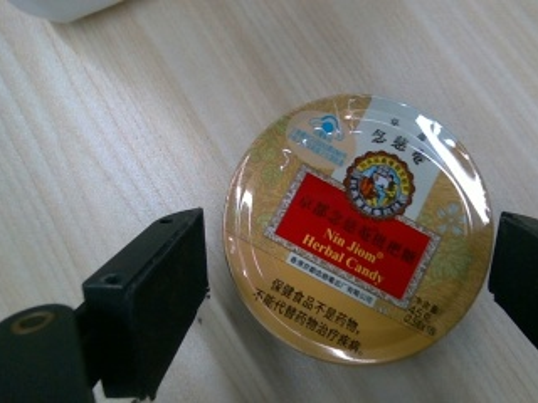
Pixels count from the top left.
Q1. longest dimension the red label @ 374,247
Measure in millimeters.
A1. 37 mm

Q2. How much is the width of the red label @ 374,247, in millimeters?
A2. 14 mm

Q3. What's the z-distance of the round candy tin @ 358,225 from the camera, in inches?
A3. 3.7 in

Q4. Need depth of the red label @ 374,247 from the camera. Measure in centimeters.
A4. 9.5 cm

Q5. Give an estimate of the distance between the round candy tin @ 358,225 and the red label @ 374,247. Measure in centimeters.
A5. 0.7 cm

